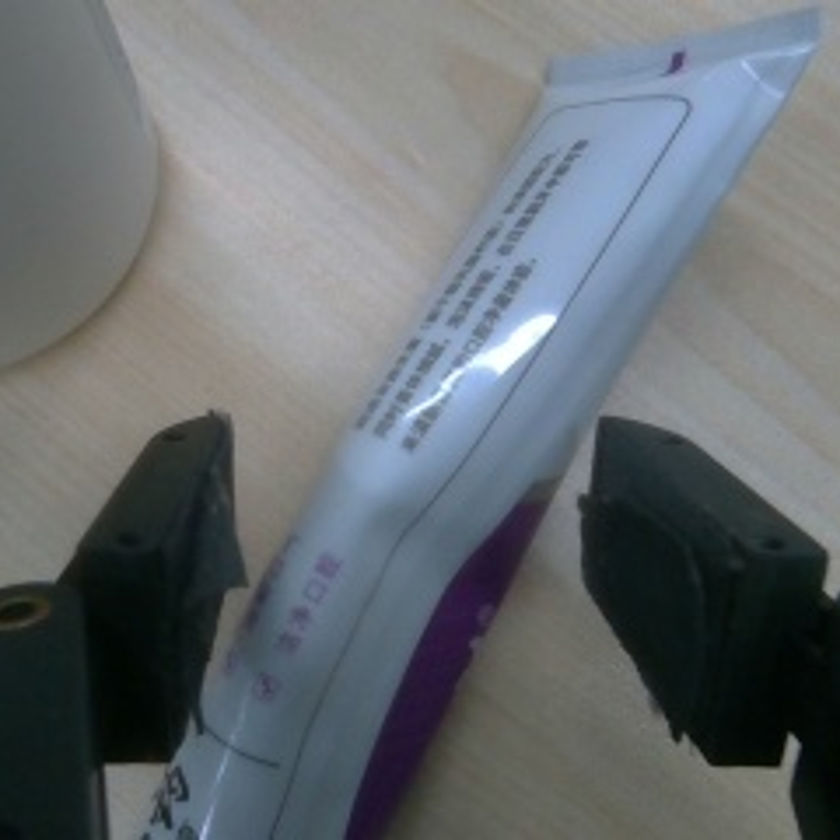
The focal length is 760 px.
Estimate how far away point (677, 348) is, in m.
0.134
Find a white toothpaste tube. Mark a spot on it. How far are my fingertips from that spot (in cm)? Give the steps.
Where the fingertips would meet: at (401, 464), depth ~ 11.2 cm
White toothpaste tube: at (330, 687), depth ~ 10.0 cm
Forward = object depth - fingertip depth = 10.0 - 11.2 = -1.2 cm
Right of the fingertips ~ -1.0 cm
Down from the fingertips ~ 2.9 cm
Distance = sqrt(forward**2 + right**2 + down**2) = sqrt((-1.2)**2 + (-1.0)**2 + 2.9**2) = 3.3 cm
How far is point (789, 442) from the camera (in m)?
0.131
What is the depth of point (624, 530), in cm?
8.7
